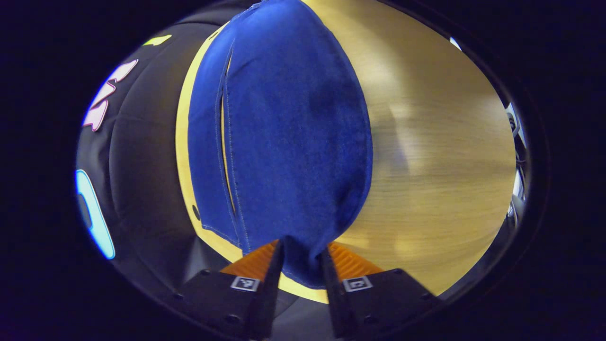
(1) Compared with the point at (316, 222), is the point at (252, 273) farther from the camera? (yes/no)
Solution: no
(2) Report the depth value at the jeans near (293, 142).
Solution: 136 millimeters from the camera.
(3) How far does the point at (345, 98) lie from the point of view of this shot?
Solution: Depth: 105 millimeters.
